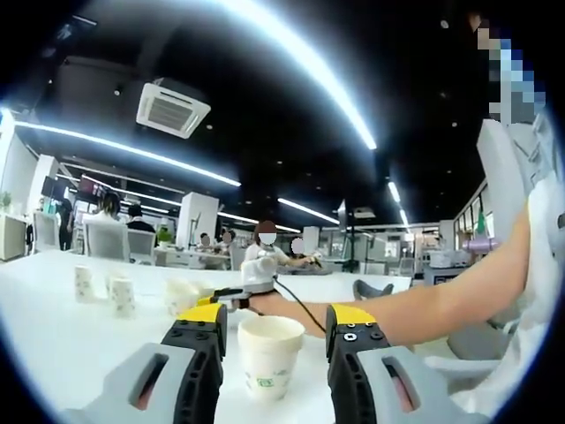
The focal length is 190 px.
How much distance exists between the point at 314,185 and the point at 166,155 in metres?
3.318

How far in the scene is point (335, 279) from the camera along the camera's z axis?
1275mm

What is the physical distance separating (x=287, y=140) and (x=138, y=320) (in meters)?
2.937

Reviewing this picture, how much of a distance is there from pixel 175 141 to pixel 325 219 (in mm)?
4418

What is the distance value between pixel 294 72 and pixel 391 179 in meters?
2.975

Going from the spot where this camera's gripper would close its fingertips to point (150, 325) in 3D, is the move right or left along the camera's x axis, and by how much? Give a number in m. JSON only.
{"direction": "left", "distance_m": 0.257}

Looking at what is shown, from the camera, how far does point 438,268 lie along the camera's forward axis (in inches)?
76.51

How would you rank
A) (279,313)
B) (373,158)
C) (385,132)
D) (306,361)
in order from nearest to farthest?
(306,361)
(279,313)
(385,132)
(373,158)

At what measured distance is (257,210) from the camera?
5.360 metres

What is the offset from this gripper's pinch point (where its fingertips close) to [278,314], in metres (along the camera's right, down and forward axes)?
(-0.003, 0.144, 0.236)

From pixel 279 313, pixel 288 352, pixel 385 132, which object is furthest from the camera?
pixel 385 132

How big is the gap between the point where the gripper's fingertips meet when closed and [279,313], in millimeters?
274

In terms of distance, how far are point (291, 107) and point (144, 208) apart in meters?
5.448

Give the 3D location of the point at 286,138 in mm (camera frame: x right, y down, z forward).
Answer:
(85, -1284, 2693)

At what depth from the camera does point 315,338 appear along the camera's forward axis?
338 mm

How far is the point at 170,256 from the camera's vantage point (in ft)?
7.430

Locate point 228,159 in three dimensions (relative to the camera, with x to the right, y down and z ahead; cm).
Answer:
(-100.5, -117.9, 333.1)

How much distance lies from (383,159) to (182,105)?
322.1 centimetres

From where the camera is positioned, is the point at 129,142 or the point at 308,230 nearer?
the point at 129,142

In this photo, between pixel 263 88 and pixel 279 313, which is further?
pixel 263 88

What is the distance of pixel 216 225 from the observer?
5.310 metres

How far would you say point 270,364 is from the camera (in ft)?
0.462

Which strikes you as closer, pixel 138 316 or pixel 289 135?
pixel 138 316

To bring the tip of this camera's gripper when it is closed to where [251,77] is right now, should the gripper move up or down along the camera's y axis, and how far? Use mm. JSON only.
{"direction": "up", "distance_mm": 1651}

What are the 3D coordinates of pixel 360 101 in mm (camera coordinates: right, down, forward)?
(966, -1458, 1776)

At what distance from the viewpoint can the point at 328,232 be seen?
17.799 feet

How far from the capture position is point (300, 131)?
8.262 feet
